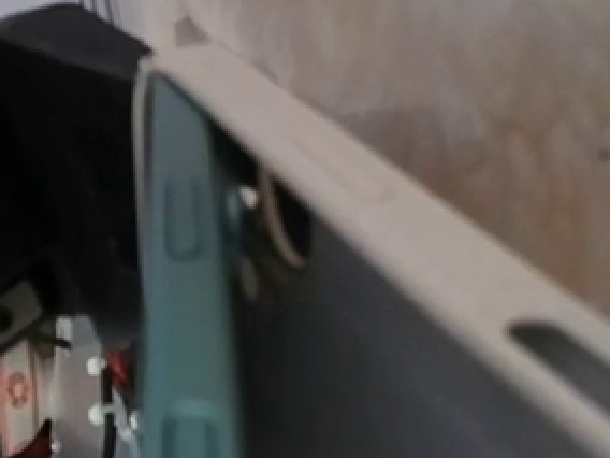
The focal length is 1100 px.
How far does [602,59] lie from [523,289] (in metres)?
0.05

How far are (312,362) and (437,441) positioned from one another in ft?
0.07

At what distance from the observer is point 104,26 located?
0.637 feet

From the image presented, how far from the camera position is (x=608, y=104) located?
12.8cm

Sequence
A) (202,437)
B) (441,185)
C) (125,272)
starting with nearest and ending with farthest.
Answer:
(202,437) → (441,185) → (125,272)

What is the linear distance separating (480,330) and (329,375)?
1.04 inches

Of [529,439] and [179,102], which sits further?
[179,102]

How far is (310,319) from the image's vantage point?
0.11 meters

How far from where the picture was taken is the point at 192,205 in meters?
0.11

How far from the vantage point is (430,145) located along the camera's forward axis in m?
0.18

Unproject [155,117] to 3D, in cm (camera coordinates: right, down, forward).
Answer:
(-1.8, -1.4, 13.4)

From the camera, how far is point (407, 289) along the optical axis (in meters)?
0.10

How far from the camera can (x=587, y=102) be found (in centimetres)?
13.3

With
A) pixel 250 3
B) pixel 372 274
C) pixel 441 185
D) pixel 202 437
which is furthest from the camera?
pixel 250 3

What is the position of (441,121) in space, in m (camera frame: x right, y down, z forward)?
(0.022, -0.017, 0.173)

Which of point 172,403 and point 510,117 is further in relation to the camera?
point 510,117

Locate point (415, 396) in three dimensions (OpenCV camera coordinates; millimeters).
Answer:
(10, 15, 98)

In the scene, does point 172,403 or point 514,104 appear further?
point 514,104

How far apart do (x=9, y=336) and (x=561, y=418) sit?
0.492 feet

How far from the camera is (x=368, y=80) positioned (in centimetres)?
20.1

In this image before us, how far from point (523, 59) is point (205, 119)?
4.5 centimetres

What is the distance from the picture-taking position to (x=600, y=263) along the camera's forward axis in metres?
0.13
